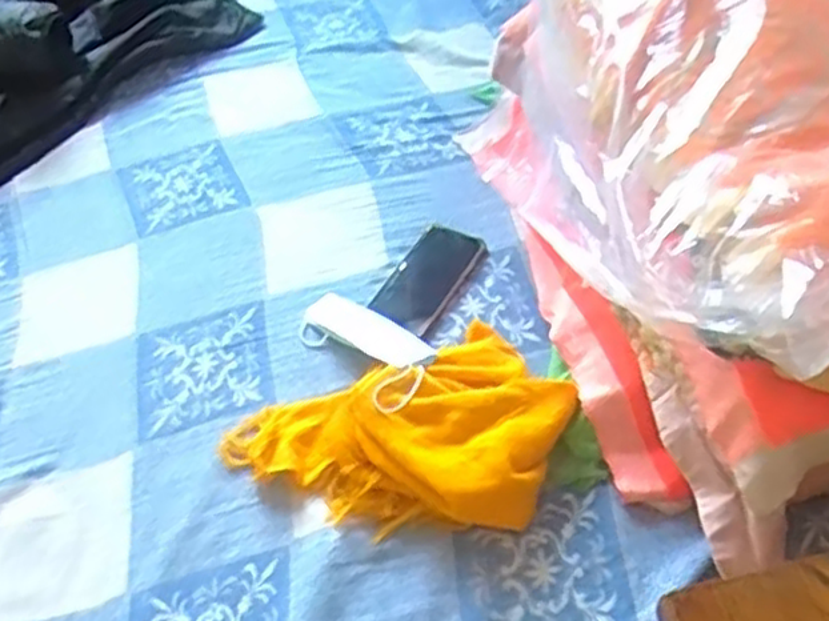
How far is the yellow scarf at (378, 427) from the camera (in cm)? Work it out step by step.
Endpoints: (226, 465), (513, 346)
Actual size ≈ 29.7 cm
Size in the image = sqrt((513 - 226)^2 + (465 - 346)^2) = 311 px
Focal length ≈ 870 px
Distance from the camera = focal length * actual size / size in the image = 870 * 29.7 / 311 = 83.1 cm
